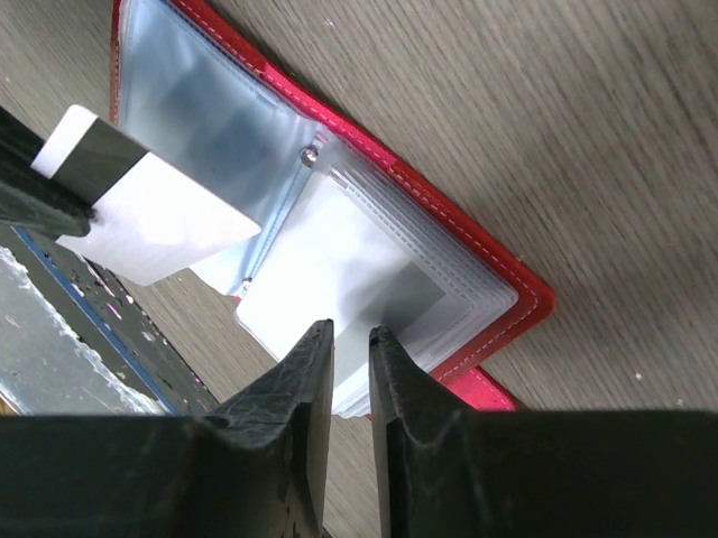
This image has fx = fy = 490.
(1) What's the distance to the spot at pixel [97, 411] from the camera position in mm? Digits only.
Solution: 428
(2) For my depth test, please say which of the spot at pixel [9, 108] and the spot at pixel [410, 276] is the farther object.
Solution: spot at pixel [9, 108]
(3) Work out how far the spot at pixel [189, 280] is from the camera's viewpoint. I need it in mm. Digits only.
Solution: 226
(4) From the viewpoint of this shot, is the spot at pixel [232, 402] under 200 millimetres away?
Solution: yes
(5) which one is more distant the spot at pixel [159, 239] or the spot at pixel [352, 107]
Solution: spot at pixel [159, 239]
